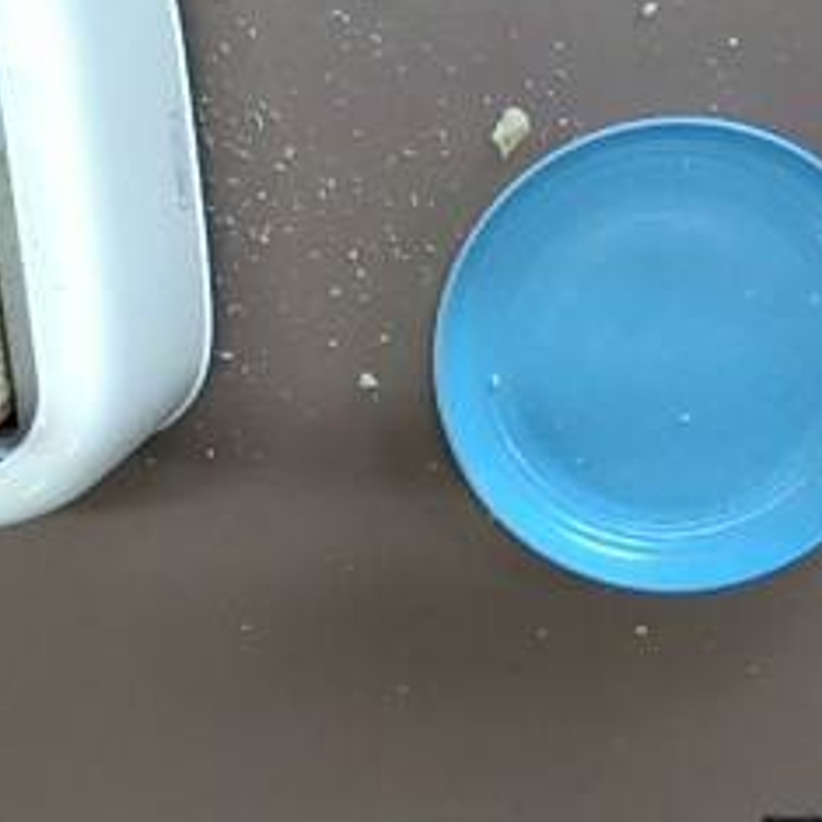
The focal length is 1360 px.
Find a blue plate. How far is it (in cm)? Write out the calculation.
Location: (673, 316)
Endpoints: (676, 120), (676, 589)
Size in pixels = 589 - 120 = 469 px
True size ≈ 19.6 cm
Depth = focal length · true size / size in pixels = 1360 · 19.6 / 469 = 56.8 cm
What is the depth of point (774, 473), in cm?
57.8
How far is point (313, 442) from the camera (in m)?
0.590
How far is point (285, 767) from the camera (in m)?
0.618
